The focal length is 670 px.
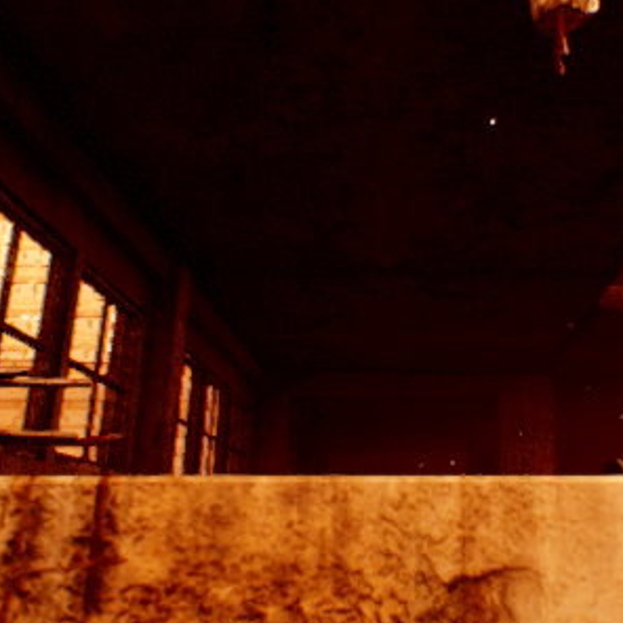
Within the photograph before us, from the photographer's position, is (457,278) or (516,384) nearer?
(457,278)

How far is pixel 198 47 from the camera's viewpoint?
13.6ft

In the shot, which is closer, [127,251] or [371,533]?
[371,533]

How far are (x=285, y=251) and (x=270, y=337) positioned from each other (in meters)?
3.14

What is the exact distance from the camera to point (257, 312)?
879 cm

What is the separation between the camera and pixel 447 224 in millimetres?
6035

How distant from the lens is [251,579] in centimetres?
148

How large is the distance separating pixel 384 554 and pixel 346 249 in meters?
5.40

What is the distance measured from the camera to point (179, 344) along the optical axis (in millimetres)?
7147

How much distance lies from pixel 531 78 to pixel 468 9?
2.35 feet

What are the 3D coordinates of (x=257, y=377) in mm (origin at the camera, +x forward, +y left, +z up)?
(11221, 776, -1087)

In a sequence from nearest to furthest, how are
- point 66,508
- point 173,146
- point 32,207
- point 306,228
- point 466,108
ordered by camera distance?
point 66,508
point 466,108
point 32,207
point 173,146
point 306,228

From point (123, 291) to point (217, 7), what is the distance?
10.2ft

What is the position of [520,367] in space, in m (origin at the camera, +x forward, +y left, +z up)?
(10.88, -3.56, -0.94)

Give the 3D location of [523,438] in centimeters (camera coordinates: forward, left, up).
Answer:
(1099, -364, -218)

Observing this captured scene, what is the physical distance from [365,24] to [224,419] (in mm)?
7104

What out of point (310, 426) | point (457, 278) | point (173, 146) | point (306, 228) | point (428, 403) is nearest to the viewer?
point (173, 146)

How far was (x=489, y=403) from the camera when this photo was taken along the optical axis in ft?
45.6

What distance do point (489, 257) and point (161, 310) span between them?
10.9 feet

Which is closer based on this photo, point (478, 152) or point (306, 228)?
point (478, 152)

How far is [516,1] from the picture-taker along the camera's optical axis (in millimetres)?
3491

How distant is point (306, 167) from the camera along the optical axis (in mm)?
5306

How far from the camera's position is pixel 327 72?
4.22m
